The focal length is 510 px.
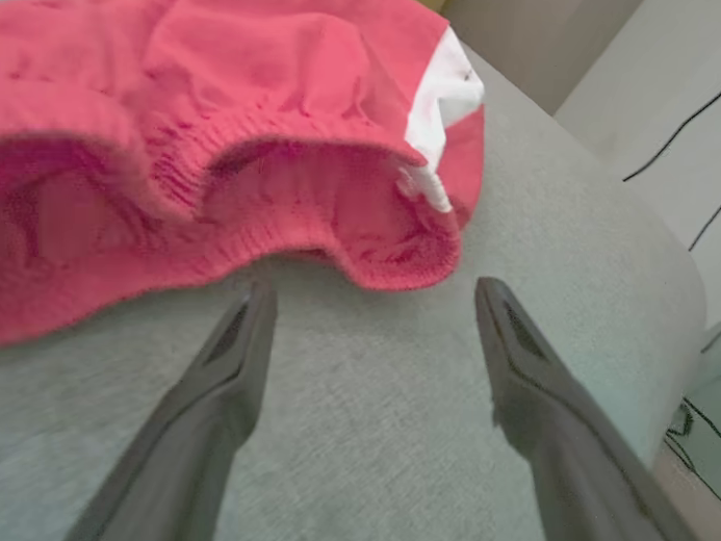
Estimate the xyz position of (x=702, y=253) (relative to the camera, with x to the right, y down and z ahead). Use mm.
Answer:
(700, -35, 1010)

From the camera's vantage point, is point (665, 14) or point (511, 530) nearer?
point (511, 530)

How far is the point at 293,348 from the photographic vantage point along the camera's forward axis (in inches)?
7.21

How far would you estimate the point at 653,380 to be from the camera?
28.4 centimetres

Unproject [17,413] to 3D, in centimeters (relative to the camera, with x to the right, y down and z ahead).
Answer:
(-8.5, 3.6, 12.7)

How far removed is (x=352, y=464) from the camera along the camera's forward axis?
16.8 cm

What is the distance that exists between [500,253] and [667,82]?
92.3cm

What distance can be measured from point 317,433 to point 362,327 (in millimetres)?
51

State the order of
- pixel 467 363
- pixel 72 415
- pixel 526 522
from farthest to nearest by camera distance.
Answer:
1. pixel 467 363
2. pixel 526 522
3. pixel 72 415

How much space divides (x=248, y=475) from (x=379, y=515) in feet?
0.148

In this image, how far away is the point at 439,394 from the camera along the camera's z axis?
0.682 feet

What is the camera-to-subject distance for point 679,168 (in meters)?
1.008

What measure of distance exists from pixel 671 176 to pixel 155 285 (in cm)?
112.8

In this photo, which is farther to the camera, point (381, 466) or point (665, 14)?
point (665, 14)

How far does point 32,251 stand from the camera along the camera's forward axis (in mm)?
139

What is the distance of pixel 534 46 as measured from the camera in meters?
0.808

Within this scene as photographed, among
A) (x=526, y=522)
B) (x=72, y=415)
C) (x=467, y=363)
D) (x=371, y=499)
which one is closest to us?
(x=72, y=415)

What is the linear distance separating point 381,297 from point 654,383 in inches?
6.93

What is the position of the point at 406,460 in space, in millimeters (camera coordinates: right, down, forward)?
(16, 67, 181)

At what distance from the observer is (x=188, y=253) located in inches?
6.67

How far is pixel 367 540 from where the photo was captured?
156mm

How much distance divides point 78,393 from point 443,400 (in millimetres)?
131

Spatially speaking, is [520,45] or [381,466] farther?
[520,45]
